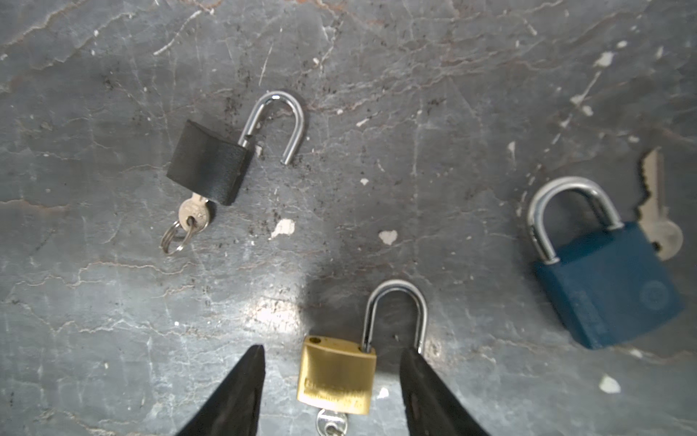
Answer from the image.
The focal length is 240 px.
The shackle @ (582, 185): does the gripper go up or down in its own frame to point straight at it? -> up
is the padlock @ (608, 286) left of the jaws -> no
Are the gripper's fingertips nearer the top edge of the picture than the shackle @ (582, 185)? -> no
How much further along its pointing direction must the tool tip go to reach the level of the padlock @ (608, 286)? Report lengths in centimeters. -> 0.9
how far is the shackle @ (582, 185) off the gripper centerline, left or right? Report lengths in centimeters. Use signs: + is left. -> -10.0
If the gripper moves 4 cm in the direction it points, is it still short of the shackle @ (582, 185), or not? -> no
